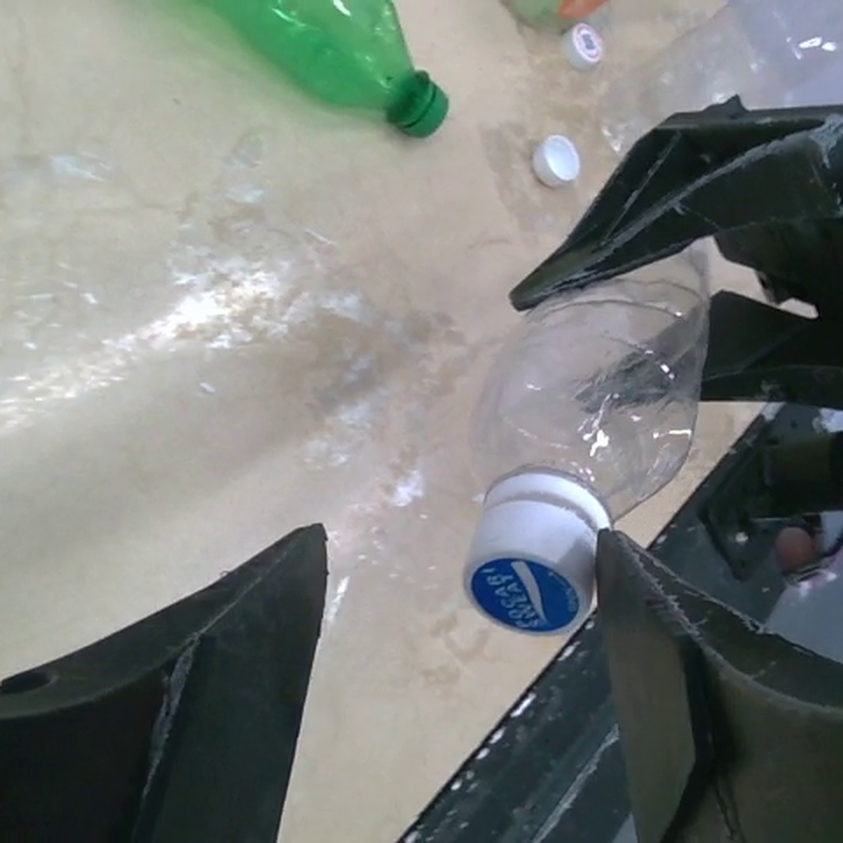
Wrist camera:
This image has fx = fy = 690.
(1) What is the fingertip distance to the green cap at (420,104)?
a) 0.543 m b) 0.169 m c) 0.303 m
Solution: c) 0.303 m
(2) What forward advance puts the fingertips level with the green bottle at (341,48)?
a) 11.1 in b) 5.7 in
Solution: a) 11.1 in
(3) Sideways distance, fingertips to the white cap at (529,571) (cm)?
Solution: right: 1.5 cm
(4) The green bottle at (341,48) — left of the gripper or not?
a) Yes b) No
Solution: a) Yes
